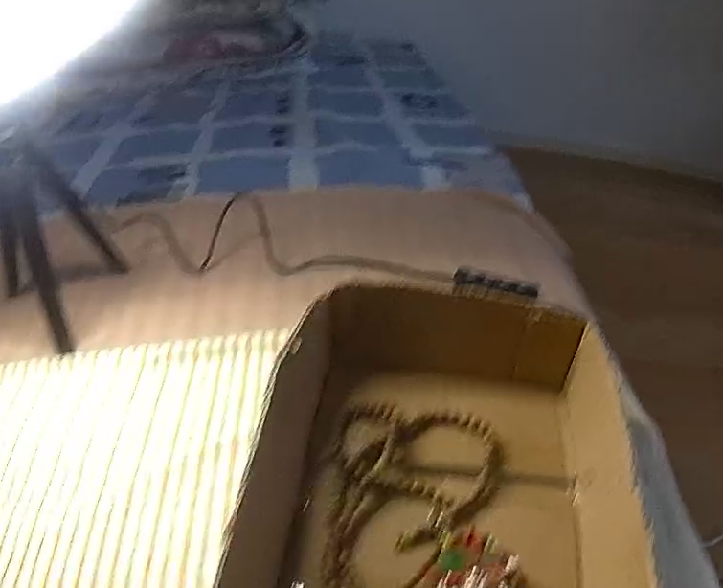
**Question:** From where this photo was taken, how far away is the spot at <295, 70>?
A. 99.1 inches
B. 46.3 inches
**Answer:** B.

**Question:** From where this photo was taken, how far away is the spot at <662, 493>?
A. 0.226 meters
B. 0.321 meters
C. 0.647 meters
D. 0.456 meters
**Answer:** B.

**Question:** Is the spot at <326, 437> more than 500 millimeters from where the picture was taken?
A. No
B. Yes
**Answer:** A.

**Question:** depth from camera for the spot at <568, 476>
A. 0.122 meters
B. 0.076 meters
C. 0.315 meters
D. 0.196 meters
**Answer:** C.

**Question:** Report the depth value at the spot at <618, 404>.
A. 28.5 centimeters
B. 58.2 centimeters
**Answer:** A.

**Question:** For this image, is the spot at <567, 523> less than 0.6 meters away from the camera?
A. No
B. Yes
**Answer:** B.

